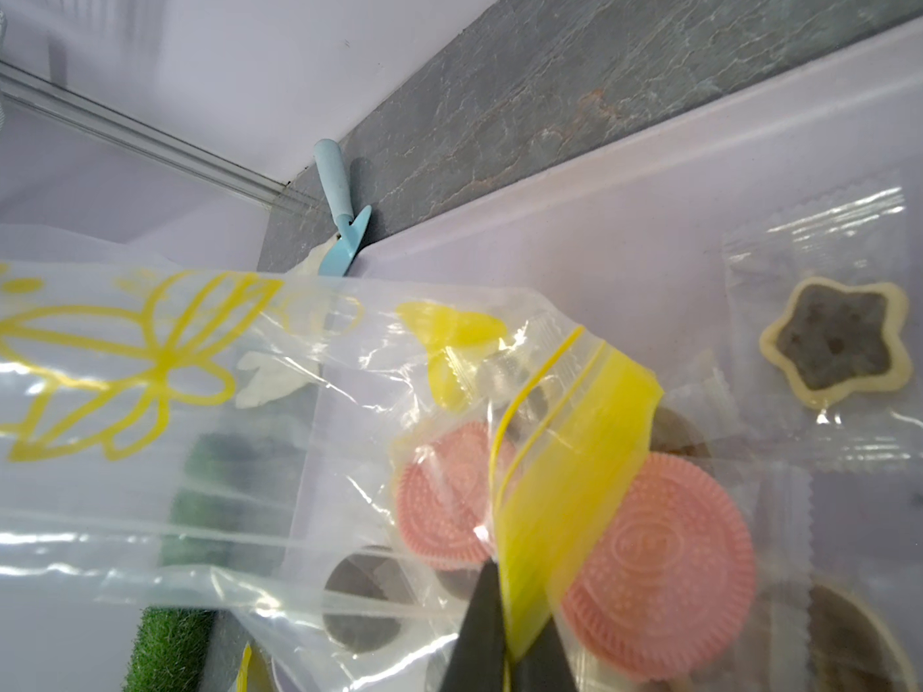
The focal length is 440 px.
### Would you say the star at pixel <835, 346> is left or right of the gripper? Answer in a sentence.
With the gripper as reference, the star at pixel <835, 346> sits to the right.

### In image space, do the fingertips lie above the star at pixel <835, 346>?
No.

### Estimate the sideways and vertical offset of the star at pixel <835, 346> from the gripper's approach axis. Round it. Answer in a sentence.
To center the star at pixel <835, 346> on the tool axis, the gripper moves 8 cm to the right and 4 cm up.

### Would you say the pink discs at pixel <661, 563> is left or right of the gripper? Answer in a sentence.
With the gripper as reference, the pink discs at pixel <661, 563> sits to the right.

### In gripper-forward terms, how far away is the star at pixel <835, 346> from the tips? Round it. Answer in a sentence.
To be level with the star at pixel <835, 346>, the gripper must still advance 3 cm.

